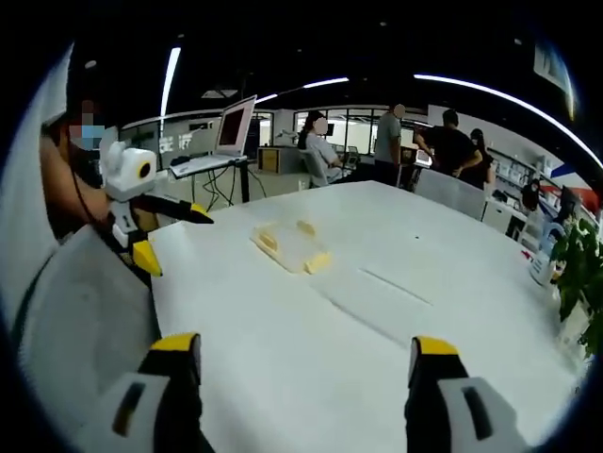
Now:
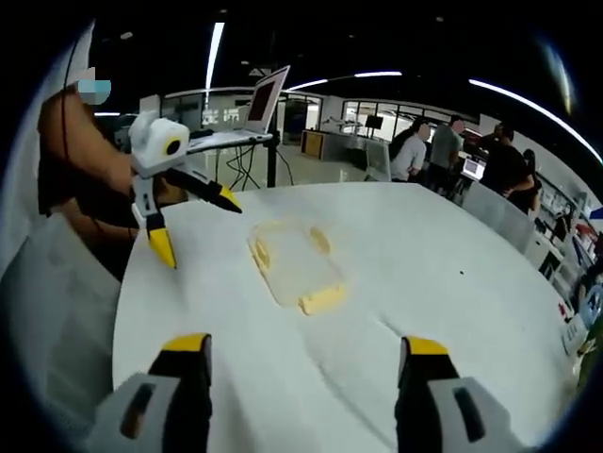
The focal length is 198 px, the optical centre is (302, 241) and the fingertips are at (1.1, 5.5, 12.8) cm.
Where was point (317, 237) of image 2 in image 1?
[304, 227]
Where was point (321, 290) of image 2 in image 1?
[316, 256]
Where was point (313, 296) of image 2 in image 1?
[312, 261]
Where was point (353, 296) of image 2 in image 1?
[339, 259]
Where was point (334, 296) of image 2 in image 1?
[325, 260]
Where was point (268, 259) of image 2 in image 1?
[276, 244]
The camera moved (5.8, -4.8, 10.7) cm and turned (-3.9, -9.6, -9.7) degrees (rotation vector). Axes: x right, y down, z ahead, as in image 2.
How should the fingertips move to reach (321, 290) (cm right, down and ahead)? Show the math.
Same point in image 1: (316, 256)
Lens distortion: small
Without the rotation = (316, 256) rotated by (3.9, 9.6, 9.7) degrees = (348, 248)
Parallax in y = 248 - 290 = -42 px
Pixels from centre = 248 - 241 = 7 px
Depth = (focal length * move down - pixels from centre * move ahead) / parallax = (198 * (-4.8) - 7 * 10.7) / (-42) = (-950.4 - 74.9) / (-42) = -1025.3 / (-42) = 24.4 cm
Right of the camera = (x - centre x) * depth / focal length = (321 - 302) * 24.4 / 198 = 2.3 cm
Down from the camera = (y - centre y) * depth / focal length = (290 - 241) * 24.4 / 198 = 6.0 cm
From the fingertips = (right, down, depth) - fingertips = (2.3, 6.0, 24.4) - (1.1, 5.5, 12.8) = (1.2, 0.5, 11.6) cm
Between the fingers? no
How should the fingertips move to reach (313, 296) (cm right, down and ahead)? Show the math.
Same point in image 1: (312, 261)
Lens distortion: small
Without the rotation = (312, 261) rotated by (3.9, 9.6, 9.7) degrees = (343, 252)
Parallax in y = 252 - 296 = -44 px
Pixels from centre = 252 - 241 = 11 px
Depth = (focal length * move down - pixels from centre * move ahead) / parallax = (198 * (-4.8) - 11 * 10.7) / (-44) = (-950.4 - 117.7) / (-44) = -1068.1 / (-44) = 24.3 cm
Right of the camera ≈ 1.3 cm
Down from the camera ≈ 7.0 cm
From the fingertips = (right, down, depth) - fingertips = (1.3, 7.0, 24.3) - (1.1, 5.5, 12.8) = (0.2, 1.5, 11.5) cm
Between the fingers? no
